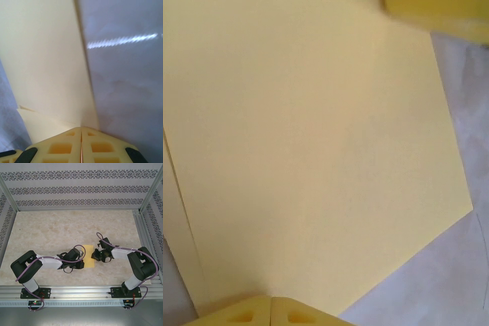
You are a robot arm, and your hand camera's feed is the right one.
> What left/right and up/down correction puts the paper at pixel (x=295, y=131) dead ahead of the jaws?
0.6 cm to the right, 3.9 cm up
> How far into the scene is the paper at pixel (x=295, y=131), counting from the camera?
9.6 cm
